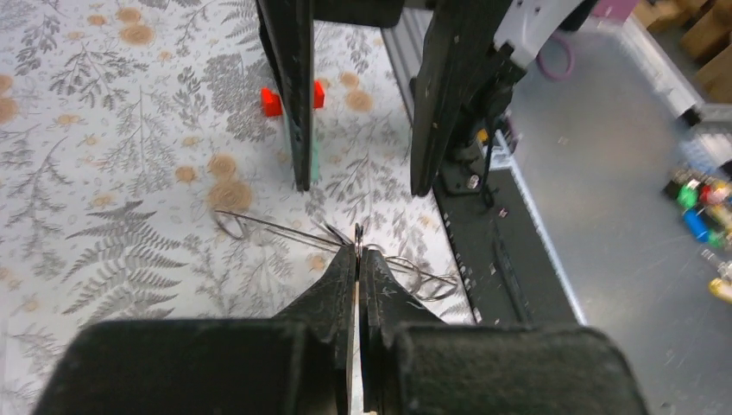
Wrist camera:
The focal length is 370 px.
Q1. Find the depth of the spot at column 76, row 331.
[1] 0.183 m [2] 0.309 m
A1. 2

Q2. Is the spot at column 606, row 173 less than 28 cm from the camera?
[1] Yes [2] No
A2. 2

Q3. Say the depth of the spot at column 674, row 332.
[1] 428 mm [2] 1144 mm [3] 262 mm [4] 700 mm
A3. 1

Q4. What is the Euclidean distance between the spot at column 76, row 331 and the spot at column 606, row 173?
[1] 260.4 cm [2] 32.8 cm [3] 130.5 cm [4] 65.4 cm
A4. 4

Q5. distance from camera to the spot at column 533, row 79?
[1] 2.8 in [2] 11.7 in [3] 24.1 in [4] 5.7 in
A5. 3

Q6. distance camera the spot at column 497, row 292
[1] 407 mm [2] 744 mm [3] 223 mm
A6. 1

